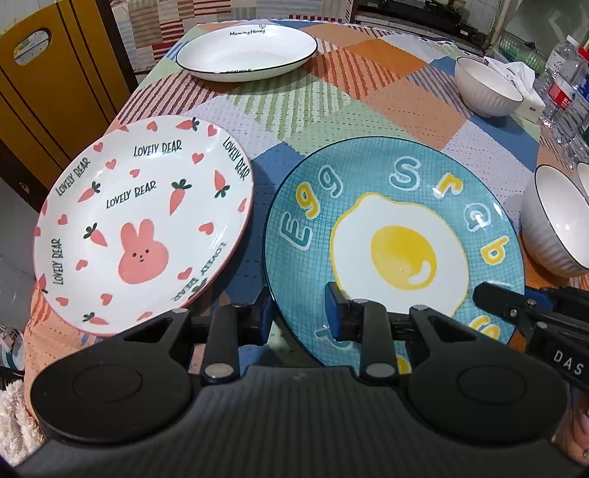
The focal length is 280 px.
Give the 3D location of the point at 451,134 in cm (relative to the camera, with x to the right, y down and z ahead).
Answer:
(19.4, -11.4, 29.3)

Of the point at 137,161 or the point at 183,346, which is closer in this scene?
the point at 183,346

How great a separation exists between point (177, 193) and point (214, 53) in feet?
0.94

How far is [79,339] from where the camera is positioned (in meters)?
0.15

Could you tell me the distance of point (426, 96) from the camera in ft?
1.11

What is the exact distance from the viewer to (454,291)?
18.1 centimetres

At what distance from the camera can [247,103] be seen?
0.30 meters

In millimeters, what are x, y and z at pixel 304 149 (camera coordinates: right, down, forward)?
(7, -73, 258)

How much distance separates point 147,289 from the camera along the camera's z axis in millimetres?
169

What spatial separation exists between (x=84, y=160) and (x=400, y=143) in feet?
0.99

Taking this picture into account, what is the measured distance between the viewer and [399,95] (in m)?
0.33

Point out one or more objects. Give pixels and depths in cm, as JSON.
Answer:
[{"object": "pink bunny plate", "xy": [144, 228], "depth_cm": 19.6}, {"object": "patchwork tablecloth", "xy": [331, 110], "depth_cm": 29.6}, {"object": "white black-rimmed plate", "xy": [247, 52], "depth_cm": 36.8}]

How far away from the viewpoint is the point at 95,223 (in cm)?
19.5

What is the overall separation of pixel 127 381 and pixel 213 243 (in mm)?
143

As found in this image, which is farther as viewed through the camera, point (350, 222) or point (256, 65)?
point (256, 65)

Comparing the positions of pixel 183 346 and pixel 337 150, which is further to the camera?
pixel 337 150

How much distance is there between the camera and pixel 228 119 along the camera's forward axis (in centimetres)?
28.0

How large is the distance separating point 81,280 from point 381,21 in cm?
147.3
